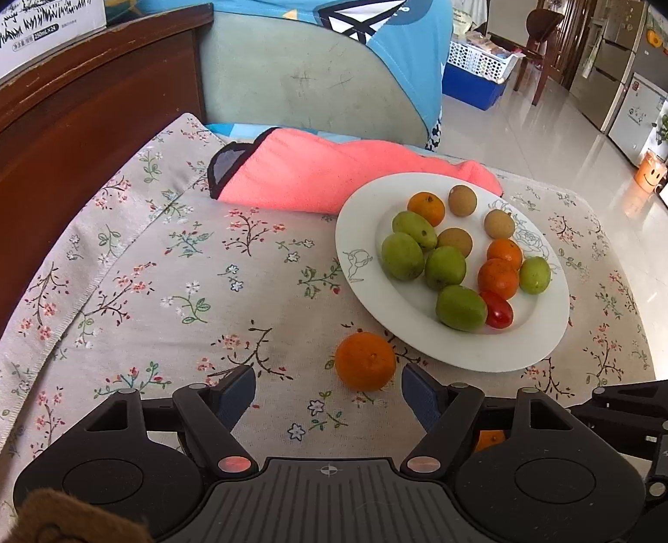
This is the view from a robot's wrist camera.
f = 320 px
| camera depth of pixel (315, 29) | 30 cm |
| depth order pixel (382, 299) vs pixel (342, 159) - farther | Pixel (342, 159) |
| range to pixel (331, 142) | 34 cm |
